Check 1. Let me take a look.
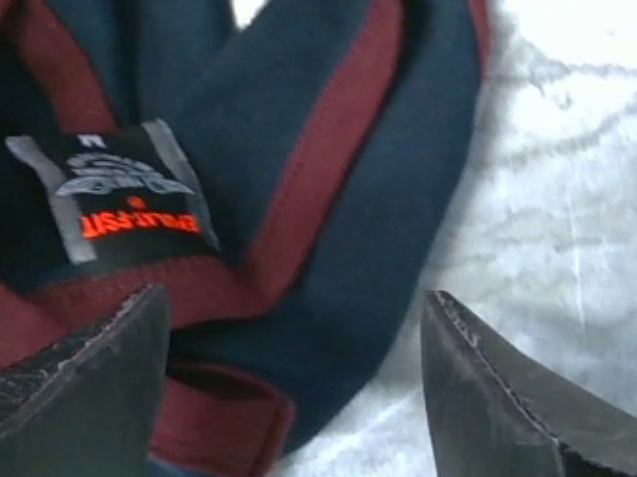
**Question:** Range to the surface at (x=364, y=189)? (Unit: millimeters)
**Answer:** The depth is 188 mm.

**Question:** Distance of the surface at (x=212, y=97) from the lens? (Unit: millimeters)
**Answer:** Its depth is about 195 mm.

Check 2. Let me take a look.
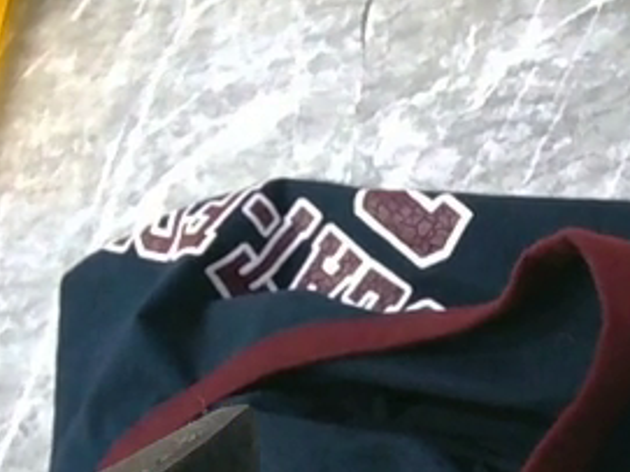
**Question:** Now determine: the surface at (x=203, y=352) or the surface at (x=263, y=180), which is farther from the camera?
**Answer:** the surface at (x=263, y=180)

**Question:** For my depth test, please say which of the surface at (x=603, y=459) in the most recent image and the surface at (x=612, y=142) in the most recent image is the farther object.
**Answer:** The surface at (x=612, y=142) in the most recent image is deeper.

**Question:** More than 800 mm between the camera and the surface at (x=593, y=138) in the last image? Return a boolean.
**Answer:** false

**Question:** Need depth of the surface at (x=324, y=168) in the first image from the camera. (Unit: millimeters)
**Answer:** Maybe 189 mm.

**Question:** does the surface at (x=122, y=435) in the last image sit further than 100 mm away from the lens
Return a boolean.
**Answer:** true

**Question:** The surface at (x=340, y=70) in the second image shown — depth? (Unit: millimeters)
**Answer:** Approximately 421 mm.

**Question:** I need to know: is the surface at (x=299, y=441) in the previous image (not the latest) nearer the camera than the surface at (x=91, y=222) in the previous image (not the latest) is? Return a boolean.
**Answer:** false

